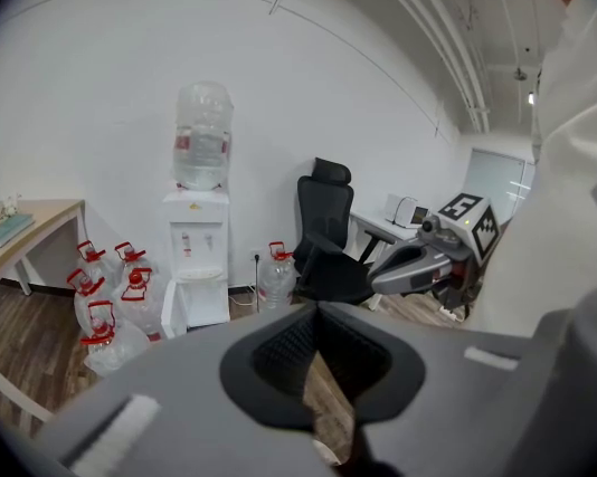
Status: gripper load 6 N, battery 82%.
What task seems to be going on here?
Unclear; perhaps handling water bottles
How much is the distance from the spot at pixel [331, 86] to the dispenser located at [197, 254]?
around 56.5 inches
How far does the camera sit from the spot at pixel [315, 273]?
around 43.4 inches
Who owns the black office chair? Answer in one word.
Unknown
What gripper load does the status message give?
The status message gives a gripper load of 6 N.
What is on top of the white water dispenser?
A large clear water bottle
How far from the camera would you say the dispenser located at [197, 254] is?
around 31.8 inches
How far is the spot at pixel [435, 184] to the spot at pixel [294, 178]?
around 99.0 inches
